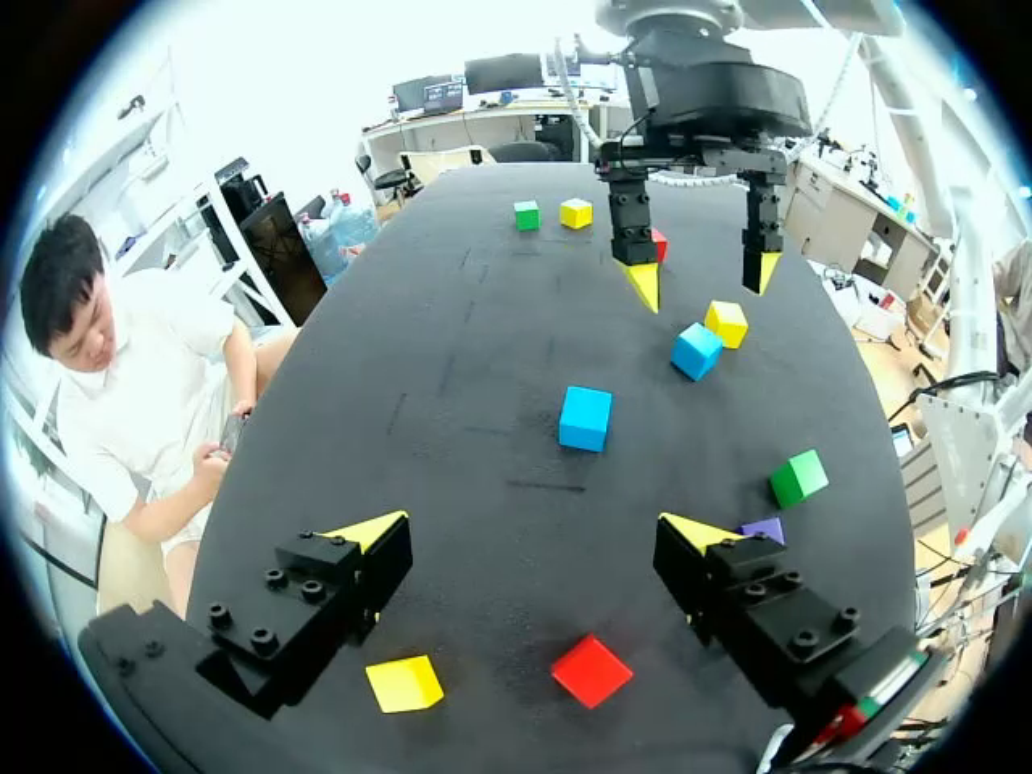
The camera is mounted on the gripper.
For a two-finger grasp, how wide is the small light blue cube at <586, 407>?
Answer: about 3.0 centimeters
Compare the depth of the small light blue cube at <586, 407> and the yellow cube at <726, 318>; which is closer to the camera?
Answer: the small light blue cube
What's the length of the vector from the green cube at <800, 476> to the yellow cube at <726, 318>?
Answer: about 14.9 centimeters
